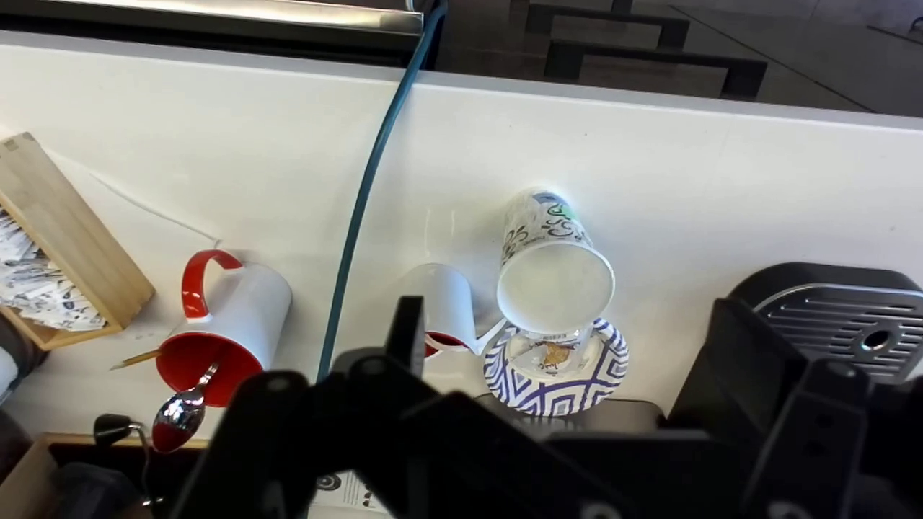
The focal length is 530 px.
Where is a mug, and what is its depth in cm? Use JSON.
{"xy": [248, 311], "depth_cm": 46.1}
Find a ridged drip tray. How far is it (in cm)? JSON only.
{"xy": [813, 318], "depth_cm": 49.7}
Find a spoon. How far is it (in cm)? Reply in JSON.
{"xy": [180, 411], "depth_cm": 44.0}
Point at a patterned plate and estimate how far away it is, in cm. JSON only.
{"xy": [549, 398], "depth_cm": 57.7}
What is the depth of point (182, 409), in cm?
44.1
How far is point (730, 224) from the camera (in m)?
0.48
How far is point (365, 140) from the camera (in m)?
0.44
